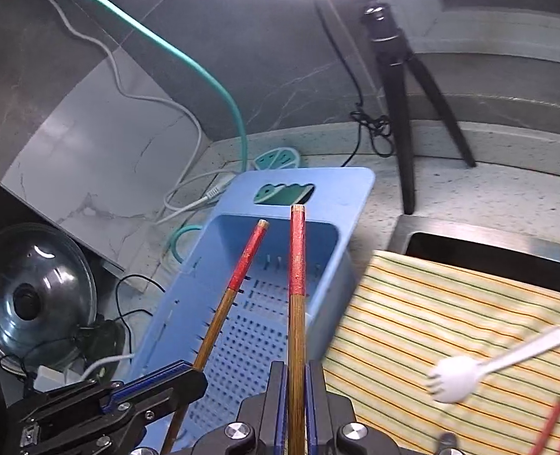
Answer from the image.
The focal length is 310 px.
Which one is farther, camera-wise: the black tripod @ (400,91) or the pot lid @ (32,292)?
pot lid
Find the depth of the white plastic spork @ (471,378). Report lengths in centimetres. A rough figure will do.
16
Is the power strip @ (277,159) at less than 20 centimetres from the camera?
no
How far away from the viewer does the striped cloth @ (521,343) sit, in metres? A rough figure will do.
0.15
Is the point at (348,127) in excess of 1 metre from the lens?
no
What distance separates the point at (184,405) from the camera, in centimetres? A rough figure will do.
14
